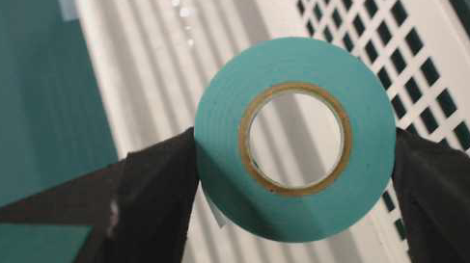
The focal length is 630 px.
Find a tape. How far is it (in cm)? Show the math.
Position in the image: (301, 65)
Endpoints: (294, 38), (294, 241)
Span in pixels = 241 − 38 = 203 px
Actual span ≈ 5.1 cm
Depth = focal length × actual span / span in pixels = 630 × 5.1 / 203 = 15.8 cm
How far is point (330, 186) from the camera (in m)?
0.158
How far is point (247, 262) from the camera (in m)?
0.318
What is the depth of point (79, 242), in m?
0.085
